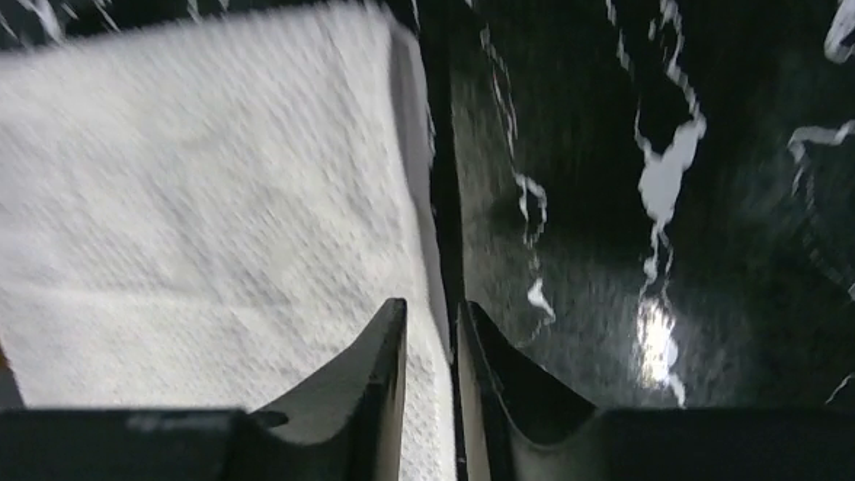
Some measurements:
[request] am i left of the towel seen at (197, 196)
Answer in JSON.
[reply] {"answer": false}
[request] Along the direction of approach, how far does the towel seen at (197, 196) lie ahead of the tips? Answer in inches. Answer in JSON.
[reply] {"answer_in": 2.5}
